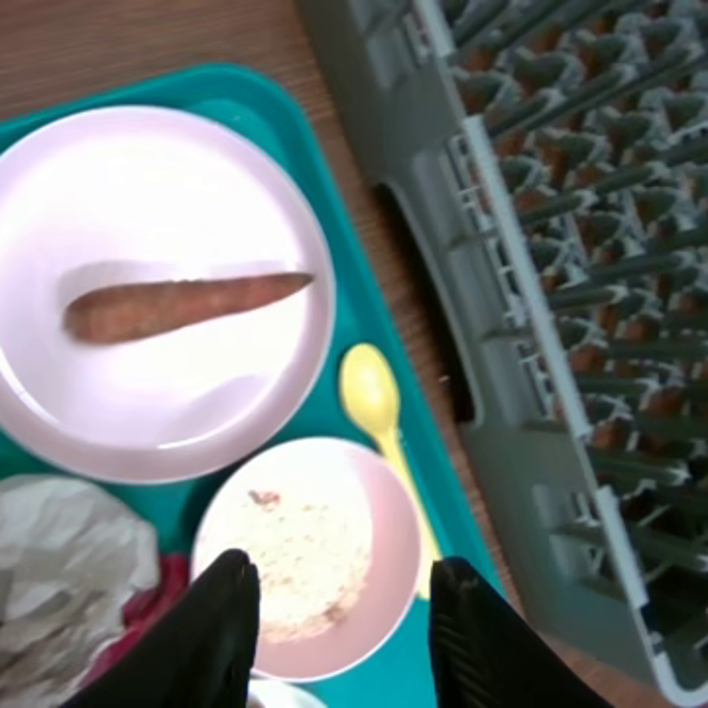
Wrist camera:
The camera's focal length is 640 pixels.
Q1. How far away from the fingertips is the pink bowl at x=341, y=463 in mm? Return JSON.
A1. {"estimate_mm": 249}

Q2. How far away from the fingertips is the pink plate at x=132, y=195 in mm? Return JSON.
A2. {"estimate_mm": 281}

Q3. How far away from the fingertips is the carrot-like stick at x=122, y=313 in mm? Return JSON.
A3. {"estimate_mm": 235}

